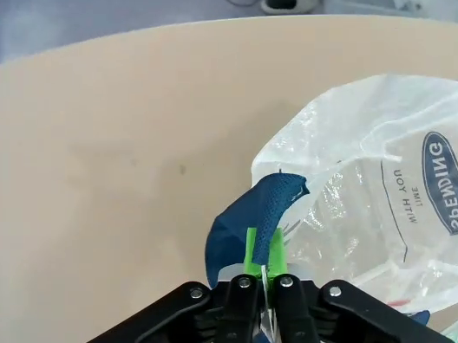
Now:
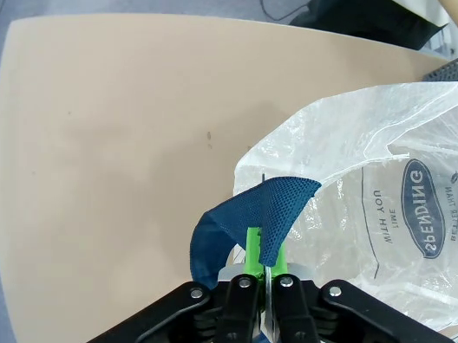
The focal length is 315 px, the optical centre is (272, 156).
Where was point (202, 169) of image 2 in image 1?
[138, 200]
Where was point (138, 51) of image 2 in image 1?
[51, 90]
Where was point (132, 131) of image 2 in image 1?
[61, 175]
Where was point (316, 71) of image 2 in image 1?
[243, 65]
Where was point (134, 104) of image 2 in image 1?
[57, 147]
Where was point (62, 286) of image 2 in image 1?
[39, 338]
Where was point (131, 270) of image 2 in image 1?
[95, 315]
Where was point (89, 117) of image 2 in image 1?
[20, 170]
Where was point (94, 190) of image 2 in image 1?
[40, 243]
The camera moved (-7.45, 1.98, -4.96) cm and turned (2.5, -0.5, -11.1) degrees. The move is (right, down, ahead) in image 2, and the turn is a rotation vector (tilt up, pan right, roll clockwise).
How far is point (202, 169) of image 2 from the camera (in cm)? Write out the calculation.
Same point in image 1: (138, 200)
Lens distortion: too large to triangulate
Depth ≈ 39.7 cm
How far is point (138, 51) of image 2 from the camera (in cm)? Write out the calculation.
Same point in image 1: (51, 90)
Lens distortion: too large to triangulate
Depth ≈ 37.3 cm
